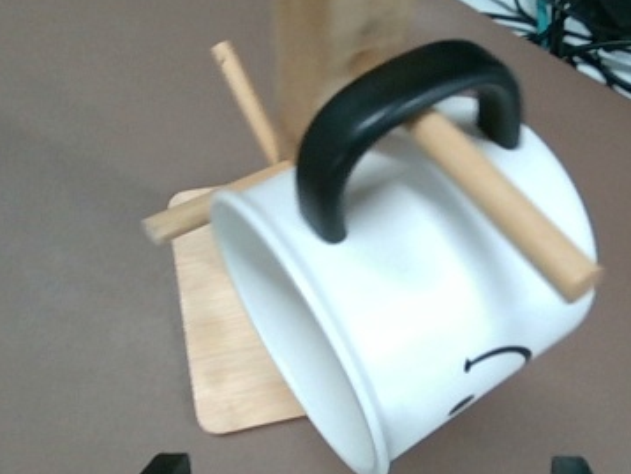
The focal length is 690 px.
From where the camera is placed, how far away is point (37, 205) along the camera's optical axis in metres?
0.482

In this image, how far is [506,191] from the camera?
14.1 centimetres

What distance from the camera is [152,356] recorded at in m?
0.453

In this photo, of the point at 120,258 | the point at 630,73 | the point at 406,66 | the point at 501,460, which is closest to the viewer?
the point at 406,66

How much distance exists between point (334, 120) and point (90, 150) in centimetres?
37.6

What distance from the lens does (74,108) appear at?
0.504m

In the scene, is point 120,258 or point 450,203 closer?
point 450,203

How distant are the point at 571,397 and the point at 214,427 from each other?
238mm

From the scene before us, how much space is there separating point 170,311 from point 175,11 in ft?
0.748

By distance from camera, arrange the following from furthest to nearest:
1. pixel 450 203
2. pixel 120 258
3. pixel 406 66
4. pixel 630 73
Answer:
pixel 630 73, pixel 120 258, pixel 450 203, pixel 406 66

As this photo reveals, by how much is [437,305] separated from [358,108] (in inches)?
2.13

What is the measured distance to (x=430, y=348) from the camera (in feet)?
0.563

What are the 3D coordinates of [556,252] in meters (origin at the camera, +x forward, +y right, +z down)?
(0.130, 0.047, 0.003)

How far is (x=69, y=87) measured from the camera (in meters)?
0.509

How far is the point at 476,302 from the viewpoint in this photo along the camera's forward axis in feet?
0.570

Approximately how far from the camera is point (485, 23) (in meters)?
0.534

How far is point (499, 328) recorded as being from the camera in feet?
0.583

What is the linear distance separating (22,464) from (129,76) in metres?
0.267

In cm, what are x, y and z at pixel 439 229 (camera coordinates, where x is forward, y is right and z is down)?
(17.4, 3.2, -0.2)

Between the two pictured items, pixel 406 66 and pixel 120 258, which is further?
pixel 120 258

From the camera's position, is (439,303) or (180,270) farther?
(180,270)

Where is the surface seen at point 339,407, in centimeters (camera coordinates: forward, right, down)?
(22.3, 0.8, 5.6)

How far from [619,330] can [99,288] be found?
35.8 centimetres
